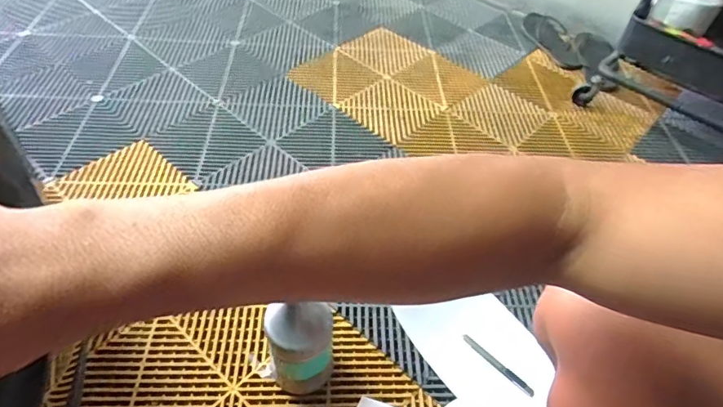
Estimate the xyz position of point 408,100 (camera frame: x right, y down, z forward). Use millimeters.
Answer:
(122, -267, 1258)

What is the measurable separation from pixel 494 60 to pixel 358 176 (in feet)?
4.288

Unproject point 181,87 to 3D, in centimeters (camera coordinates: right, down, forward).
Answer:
(-44.8, -28.8, 122.9)

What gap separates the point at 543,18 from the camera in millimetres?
1508

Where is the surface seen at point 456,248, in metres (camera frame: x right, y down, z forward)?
(0.048, 0.022, 0.242)

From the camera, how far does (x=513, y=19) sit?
1.595 metres

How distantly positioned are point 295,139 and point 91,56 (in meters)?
0.614

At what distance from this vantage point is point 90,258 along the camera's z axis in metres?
0.193

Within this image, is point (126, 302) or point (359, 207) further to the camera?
point (359, 207)

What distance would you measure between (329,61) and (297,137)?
0.335 metres

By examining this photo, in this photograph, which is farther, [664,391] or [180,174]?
[180,174]

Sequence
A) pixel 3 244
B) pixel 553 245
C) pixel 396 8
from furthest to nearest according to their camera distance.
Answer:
pixel 396 8, pixel 553 245, pixel 3 244

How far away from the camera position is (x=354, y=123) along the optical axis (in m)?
1.182

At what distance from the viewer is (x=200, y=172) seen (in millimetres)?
1022

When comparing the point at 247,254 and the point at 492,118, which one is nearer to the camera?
the point at 247,254

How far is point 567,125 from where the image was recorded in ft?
3.923

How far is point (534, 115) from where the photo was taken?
1.223m

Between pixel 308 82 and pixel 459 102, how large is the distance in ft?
1.308

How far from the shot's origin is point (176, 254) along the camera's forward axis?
0.203 metres

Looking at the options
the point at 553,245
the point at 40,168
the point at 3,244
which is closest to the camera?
the point at 3,244

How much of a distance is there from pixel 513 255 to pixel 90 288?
7.81 inches

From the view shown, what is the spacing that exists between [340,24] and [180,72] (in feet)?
1.783

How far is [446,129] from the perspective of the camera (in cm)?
117.9
